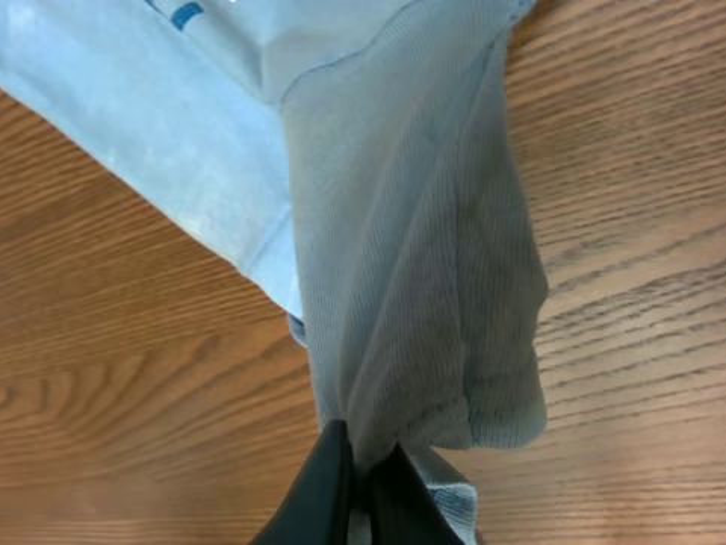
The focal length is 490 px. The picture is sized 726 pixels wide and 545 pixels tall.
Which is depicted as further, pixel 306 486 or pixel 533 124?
pixel 533 124

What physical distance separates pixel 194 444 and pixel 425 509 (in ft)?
0.864

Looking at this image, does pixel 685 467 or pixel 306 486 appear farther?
pixel 685 467

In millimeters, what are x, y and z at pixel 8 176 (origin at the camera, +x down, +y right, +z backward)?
(-48, -178, -244)

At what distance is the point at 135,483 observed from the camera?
325 millimetres

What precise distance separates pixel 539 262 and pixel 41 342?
283 mm

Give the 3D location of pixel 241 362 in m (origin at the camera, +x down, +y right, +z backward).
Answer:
(0.046, -0.062, -0.252)

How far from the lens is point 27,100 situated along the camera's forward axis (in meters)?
0.221

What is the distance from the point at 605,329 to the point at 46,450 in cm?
36.3

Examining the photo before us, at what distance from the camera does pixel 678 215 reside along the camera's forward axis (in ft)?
0.550

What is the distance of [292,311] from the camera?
0.224 meters

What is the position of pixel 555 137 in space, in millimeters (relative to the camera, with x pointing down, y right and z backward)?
(-46, 66, -168)

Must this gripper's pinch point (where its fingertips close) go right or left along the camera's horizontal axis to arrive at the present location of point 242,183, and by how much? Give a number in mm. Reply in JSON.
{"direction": "left", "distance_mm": 50}

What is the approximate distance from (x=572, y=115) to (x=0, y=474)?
1.490 ft

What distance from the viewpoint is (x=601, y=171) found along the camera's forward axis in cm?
16.9

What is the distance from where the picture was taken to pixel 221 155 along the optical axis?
207 millimetres

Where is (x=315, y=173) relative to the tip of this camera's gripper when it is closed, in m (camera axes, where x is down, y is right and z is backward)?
(-0.070, -0.016, -0.085)

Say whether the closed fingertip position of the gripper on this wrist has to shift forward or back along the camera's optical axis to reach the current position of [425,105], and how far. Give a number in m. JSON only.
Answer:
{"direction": "forward", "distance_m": 0.068}

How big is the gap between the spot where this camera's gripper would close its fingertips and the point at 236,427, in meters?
0.199

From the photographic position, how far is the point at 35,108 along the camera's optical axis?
222 millimetres

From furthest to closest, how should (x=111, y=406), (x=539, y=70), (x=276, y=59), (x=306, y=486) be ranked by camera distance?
1. (x=111, y=406)
2. (x=276, y=59)
3. (x=539, y=70)
4. (x=306, y=486)

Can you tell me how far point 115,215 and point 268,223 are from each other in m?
0.082

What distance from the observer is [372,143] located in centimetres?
16.9

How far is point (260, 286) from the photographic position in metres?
0.229

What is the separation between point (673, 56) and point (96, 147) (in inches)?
9.00

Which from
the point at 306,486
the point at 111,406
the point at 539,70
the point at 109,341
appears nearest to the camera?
the point at 306,486
